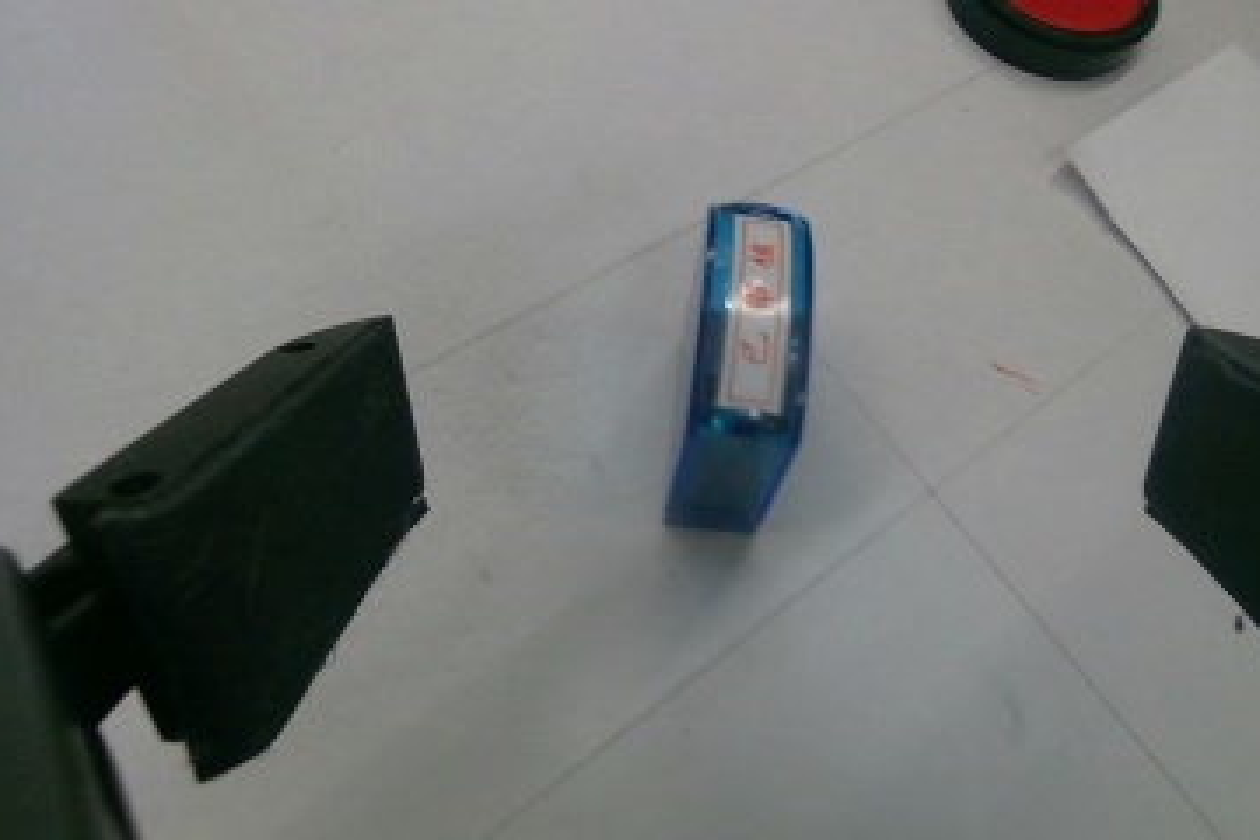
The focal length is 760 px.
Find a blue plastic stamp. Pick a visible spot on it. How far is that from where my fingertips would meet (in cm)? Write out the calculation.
Where the fingertips would meet: pixel (765, 387), depth: about 10.8 cm
Blue plastic stamp: pixel (754, 316), depth: about 12.6 cm
Ahead = object depth - fingertip depth = 12.6 - 10.8 = 1.8 cm
Right of the fingertips: about -0.1 cm
Down from the fingertips: about -1.2 cm
Distance = sqrt(ahead^2 + right^2 + down^2) = sqrt(1.8^2 + (-0.1)^2 + (-1.2)^2) = 2.2 cm
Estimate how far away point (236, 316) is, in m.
0.174
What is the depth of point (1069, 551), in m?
0.177
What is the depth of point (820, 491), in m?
0.175
